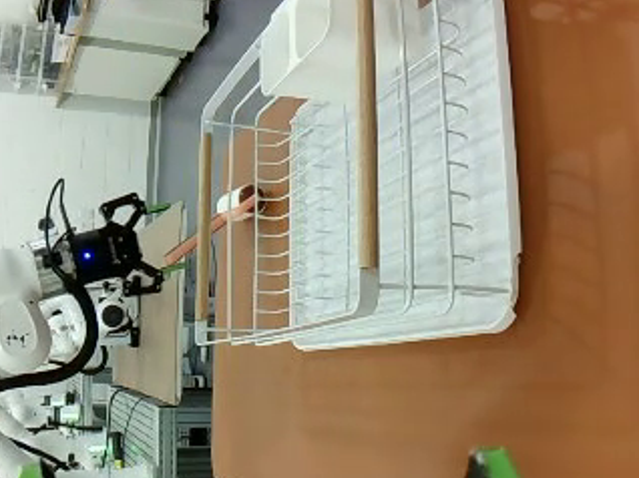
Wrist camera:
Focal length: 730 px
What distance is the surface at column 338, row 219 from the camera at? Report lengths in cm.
89.3

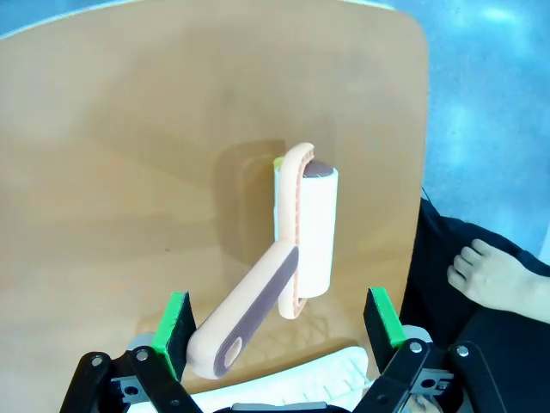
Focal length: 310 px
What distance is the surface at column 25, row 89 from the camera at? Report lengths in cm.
15.6

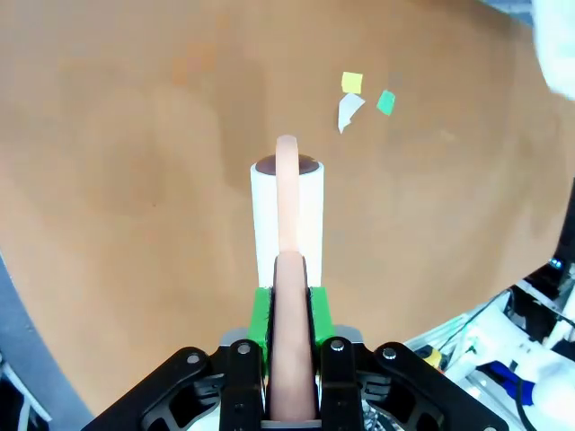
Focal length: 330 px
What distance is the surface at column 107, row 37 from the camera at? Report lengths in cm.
22.7

